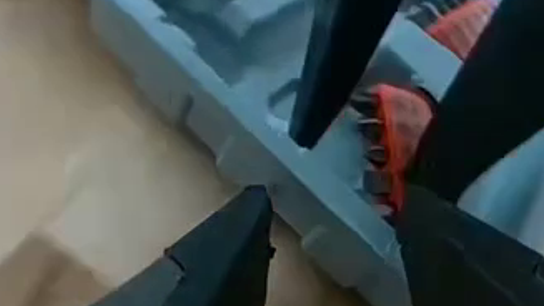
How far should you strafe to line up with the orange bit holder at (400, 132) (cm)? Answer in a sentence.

I need to move sideways to line up with the orange bit holder at (400, 132), and the move is 2.2 centimetres to the right.

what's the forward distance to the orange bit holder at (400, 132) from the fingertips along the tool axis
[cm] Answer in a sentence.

The axial distance from the jaws to the orange bit holder at (400, 132) is 4.3 centimetres.

